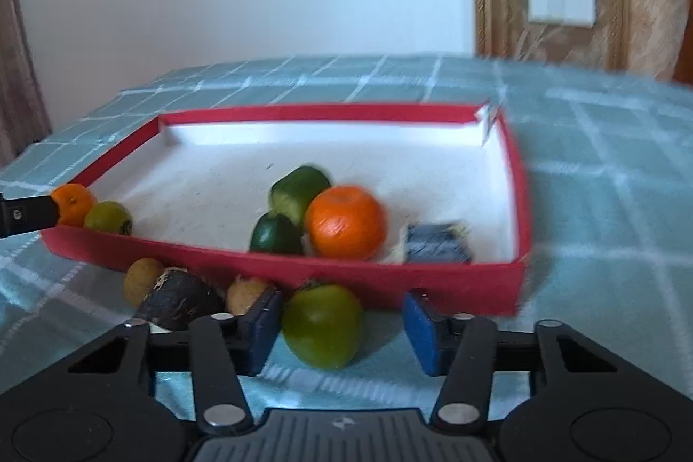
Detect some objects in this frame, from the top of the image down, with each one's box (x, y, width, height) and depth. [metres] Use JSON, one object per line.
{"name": "red and white box", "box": [42, 103, 489, 213], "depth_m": 0.297}
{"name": "green round fruit", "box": [269, 164, 63, 66], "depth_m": 0.225}
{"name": "orange fruit", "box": [50, 182, 47, 45], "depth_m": 0.229}
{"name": "orange fruit", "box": [305, 186, 82, 74], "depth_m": 0.197}
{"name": "green round fruit", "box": [84, 201, 48, 35], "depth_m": 0.220}
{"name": "green round fruit", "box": [249, 213, 55, 42], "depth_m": 0.188}
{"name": "brown round fruit", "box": [123, 258, 42, 50], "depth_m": 0.177}
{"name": "brown round fruit", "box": [226, 276, 44, 40], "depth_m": 0.167}
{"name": "green round fruit", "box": [282, 285, 81, 85], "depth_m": 0.147}

